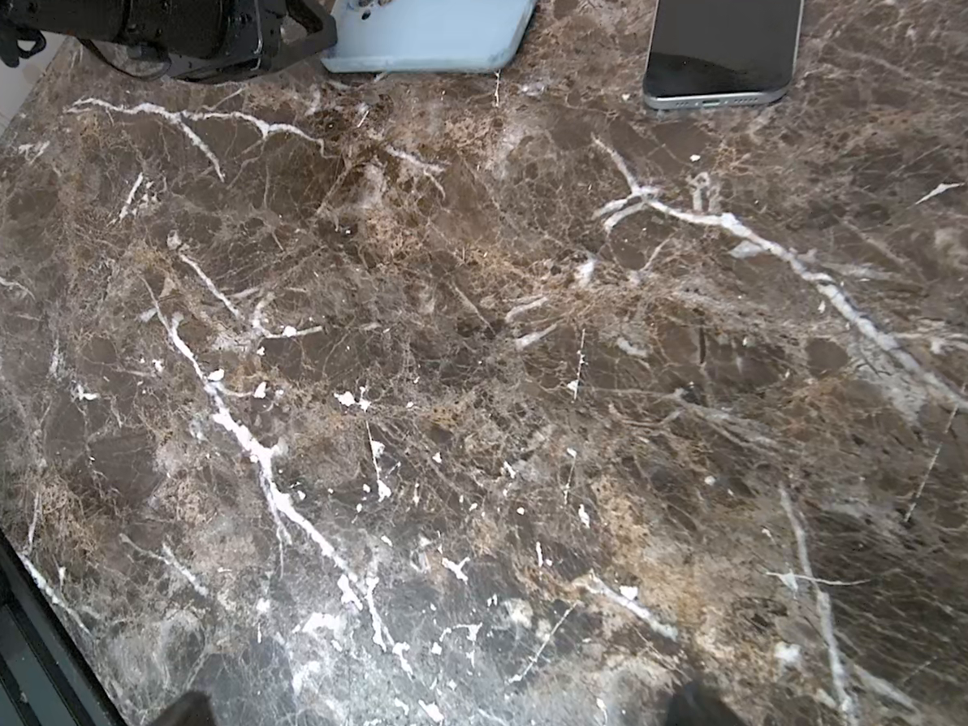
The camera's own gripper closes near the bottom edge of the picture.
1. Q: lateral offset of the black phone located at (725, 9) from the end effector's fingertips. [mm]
Estimate: 151 mm to the right.
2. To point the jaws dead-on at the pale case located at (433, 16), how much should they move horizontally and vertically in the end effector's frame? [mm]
Shift 3 mm to the left and 143 mm up.
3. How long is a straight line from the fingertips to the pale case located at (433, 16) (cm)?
39.9 cm in a straight line.
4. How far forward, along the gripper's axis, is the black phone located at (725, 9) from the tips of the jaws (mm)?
Still 281 mm.
